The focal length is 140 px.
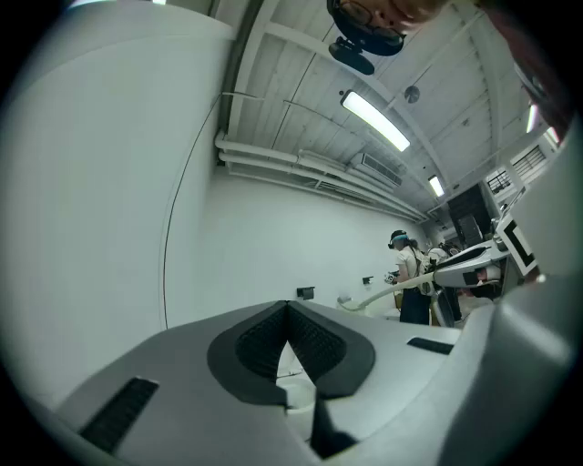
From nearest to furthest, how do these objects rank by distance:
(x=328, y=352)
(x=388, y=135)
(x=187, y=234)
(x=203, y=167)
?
(x=328, y=352) < (x=187, y=234) < (x=203, y=167) < (x=388, y=135)

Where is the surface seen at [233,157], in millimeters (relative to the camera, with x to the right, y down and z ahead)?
(-589, -793, 1266)

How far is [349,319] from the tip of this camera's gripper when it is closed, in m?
0.05

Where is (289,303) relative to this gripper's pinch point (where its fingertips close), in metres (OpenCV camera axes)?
(-0.009, 0.001, -0.009)

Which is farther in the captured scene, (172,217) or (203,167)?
(203,167)

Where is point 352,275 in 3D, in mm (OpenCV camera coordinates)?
(828, 550, 1684)

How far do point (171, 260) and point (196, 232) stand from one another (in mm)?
527

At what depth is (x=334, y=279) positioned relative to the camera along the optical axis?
5.078 feet

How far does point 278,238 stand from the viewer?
4.815 ft

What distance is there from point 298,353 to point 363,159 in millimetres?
2100

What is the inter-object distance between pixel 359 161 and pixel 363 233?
3.686 feet

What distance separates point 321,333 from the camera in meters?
0.07

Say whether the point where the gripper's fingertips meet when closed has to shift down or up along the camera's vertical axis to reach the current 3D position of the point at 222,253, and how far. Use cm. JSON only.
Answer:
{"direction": "down", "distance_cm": 12.8}

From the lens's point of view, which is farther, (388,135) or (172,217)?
(388,135)

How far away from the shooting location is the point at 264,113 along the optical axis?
1186 mm

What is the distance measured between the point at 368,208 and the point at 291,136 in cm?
194.5

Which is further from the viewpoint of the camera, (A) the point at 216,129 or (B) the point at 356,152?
(B) the point at 356,152

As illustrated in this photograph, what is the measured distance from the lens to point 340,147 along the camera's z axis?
1.63 meters

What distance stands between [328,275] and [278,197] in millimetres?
1128

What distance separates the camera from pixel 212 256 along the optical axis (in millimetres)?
1138

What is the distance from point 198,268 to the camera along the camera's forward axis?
104.9cm

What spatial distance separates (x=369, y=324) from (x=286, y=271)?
1342 millimetres

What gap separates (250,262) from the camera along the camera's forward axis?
125.6 centimetres

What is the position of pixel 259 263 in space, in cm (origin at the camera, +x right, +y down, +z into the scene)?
(-29.9, 28.6, 128.6)

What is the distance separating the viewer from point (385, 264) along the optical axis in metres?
2.07

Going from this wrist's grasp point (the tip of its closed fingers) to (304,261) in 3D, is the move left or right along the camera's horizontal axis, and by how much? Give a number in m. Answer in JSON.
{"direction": "right", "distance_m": 0.150}

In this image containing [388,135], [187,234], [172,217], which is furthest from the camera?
[388,135]
